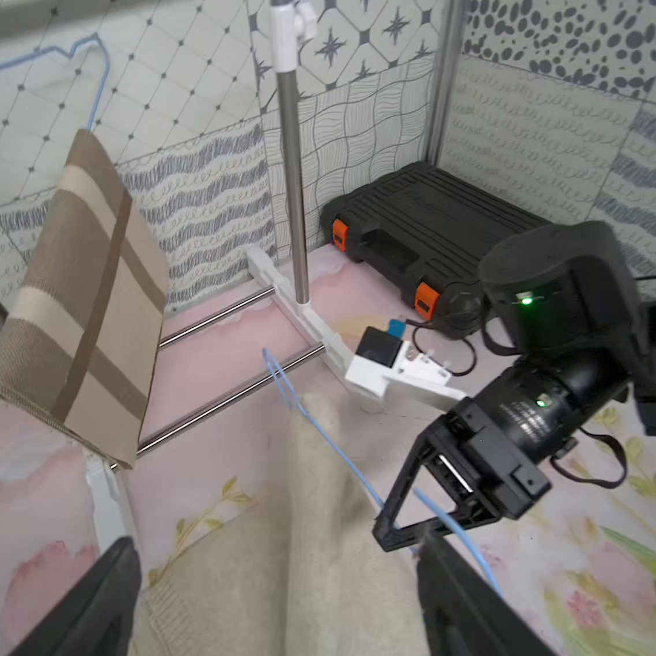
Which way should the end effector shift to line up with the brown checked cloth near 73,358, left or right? left
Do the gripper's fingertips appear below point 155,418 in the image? yes
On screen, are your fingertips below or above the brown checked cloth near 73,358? below
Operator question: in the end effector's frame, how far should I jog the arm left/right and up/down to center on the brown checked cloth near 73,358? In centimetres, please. left by 19.7 cm; down by 9.7 cm
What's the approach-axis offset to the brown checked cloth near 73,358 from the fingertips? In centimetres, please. 26.1 cm
